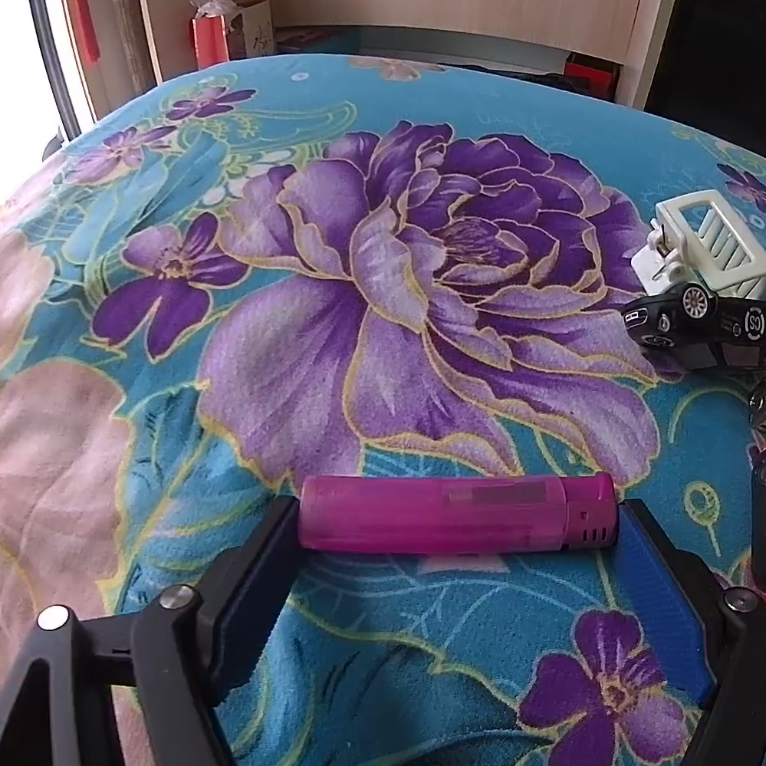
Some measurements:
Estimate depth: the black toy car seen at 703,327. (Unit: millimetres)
134 mm
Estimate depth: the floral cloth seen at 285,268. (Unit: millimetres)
169 mm
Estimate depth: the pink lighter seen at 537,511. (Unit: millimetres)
112 mm
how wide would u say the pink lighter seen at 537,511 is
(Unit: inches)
0.8 in
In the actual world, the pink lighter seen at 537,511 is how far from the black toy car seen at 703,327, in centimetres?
7.9 cm
